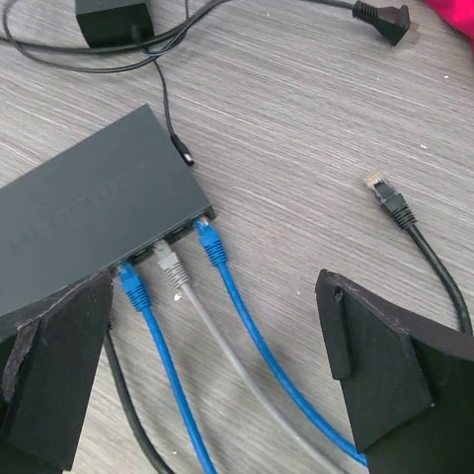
Advance the TCP 30 centimetres along its approach direction: would it remain short of the black plug @ (x=392, y=22)? True or false?
False.

Side of the black plug @ (x=392, y=22) with respect to the end effector: left or right?
Right.

